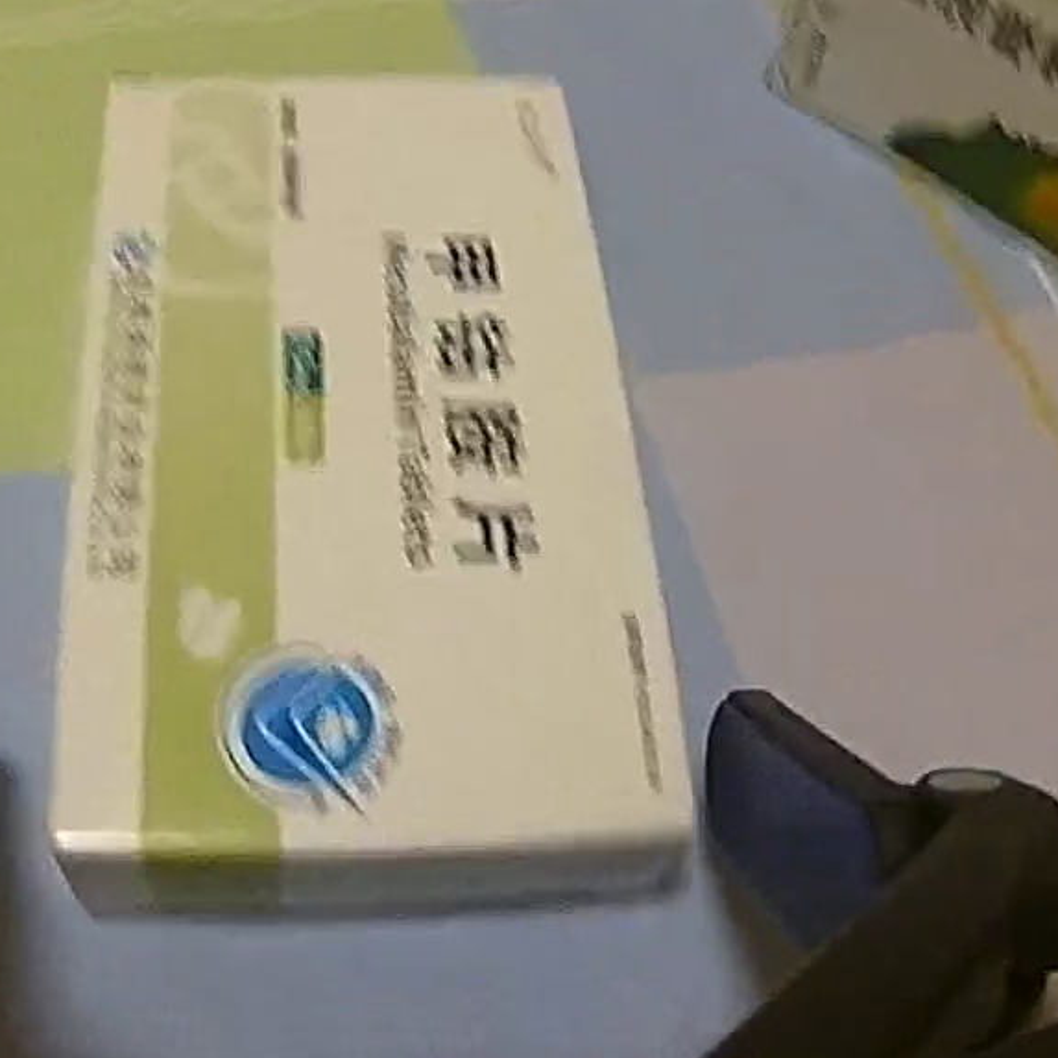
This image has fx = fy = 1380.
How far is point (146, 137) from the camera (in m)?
0.201
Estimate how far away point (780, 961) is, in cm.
15.6
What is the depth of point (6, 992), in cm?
15.2
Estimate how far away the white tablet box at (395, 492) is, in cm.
16.8
